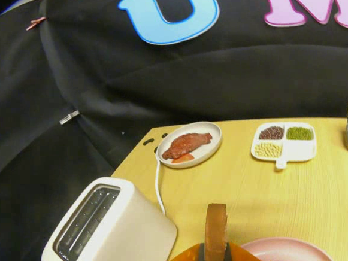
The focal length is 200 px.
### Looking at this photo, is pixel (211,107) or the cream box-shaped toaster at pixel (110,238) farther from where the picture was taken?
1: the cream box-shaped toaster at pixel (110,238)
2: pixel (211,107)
2

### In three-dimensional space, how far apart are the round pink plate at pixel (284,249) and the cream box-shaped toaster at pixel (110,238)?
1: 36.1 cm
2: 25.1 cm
2

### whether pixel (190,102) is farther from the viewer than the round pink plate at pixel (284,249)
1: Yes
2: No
1

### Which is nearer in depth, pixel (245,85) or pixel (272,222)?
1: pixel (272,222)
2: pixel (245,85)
1

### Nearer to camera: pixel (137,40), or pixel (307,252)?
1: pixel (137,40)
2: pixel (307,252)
2

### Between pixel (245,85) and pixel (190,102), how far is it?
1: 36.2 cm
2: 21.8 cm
2

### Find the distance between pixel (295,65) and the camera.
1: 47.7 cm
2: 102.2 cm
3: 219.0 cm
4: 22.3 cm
1

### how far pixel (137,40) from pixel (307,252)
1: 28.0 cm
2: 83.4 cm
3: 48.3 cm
2

